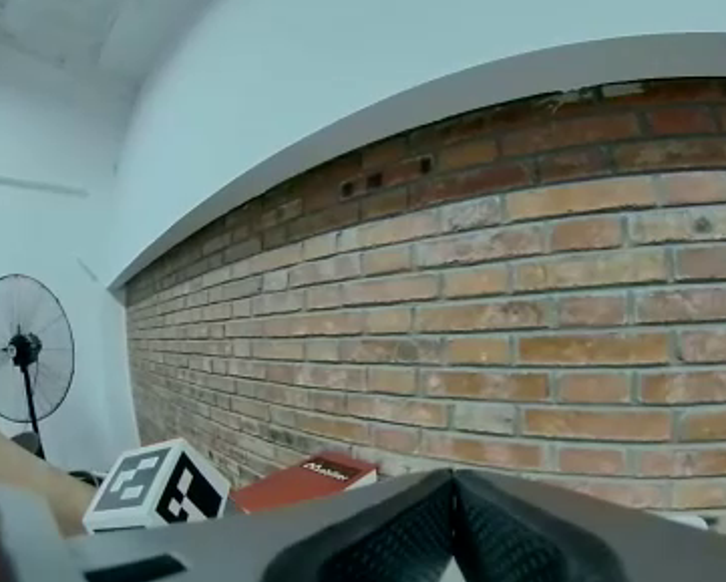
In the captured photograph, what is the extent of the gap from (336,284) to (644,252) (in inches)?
22.39

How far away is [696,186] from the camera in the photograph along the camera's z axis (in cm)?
24.3

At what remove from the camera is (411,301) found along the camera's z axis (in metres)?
0.54

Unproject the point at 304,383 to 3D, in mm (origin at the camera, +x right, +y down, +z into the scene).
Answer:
(-143, 214, 723)

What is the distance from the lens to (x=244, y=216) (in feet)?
3.11

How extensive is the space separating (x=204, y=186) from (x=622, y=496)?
1.14 metres

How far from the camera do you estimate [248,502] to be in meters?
0.47

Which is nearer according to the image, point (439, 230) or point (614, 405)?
point (614, 405)

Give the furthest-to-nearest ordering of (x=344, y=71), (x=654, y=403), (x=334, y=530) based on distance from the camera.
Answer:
1. (x=344, y=71)
2. (x=654, y=403)
3. (x=334, y=530)

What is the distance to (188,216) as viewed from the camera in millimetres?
948

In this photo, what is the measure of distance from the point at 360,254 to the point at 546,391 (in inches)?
16.90

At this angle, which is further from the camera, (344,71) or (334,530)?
(344,71)

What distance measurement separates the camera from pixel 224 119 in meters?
0.79

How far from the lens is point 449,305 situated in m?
0.49

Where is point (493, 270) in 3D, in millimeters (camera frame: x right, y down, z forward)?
(201, -34, 444)

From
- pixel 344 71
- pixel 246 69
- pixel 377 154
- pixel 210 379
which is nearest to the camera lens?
pixel 344 71

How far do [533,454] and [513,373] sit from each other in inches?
5.32

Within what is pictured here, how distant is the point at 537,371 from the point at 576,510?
1.282 feet

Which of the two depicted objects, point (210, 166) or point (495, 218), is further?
point (210, 166)

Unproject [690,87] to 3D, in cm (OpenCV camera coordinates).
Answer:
(45.7, -33.3, 23.7)

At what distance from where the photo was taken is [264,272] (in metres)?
0.85

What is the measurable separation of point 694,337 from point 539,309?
0.752 ft

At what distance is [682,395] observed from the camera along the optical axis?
0.24 metres
